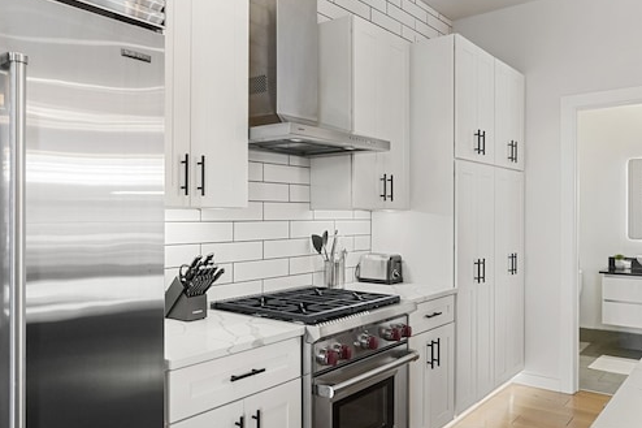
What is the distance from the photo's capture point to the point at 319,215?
3240 millimetres

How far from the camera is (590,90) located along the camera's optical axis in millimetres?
3950

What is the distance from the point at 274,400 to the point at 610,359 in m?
4.24

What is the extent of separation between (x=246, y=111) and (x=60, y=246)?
1.14 metres

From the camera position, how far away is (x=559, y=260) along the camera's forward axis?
408 cm

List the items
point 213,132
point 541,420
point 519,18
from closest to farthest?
1. point 213,132
2. point 541,420
3. point 519,18

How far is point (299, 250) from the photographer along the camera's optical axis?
3111 millimetres

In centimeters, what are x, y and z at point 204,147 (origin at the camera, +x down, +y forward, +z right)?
(-27, 215, -47)

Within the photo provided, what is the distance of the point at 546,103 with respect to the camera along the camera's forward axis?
416 cm

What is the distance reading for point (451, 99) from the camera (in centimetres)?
331

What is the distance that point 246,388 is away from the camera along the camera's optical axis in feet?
6.20

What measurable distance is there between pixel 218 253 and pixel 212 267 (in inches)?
5.7

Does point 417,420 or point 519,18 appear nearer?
point 417,420

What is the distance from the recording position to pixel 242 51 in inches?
92.0

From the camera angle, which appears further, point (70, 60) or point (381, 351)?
point (381, 351)

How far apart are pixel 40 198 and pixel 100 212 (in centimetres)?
16

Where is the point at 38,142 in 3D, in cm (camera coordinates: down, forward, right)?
(-18, 137, -71)

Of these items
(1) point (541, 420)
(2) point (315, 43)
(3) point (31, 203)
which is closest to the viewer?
(3) point (31, 203)

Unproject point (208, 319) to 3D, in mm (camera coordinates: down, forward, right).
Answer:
(447, 2266, -475)

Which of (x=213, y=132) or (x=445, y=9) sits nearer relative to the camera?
(x=213, y=132)

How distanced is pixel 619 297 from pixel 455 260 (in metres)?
3.23

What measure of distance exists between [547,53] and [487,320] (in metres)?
2.15

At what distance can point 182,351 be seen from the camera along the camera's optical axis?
5.72 ft
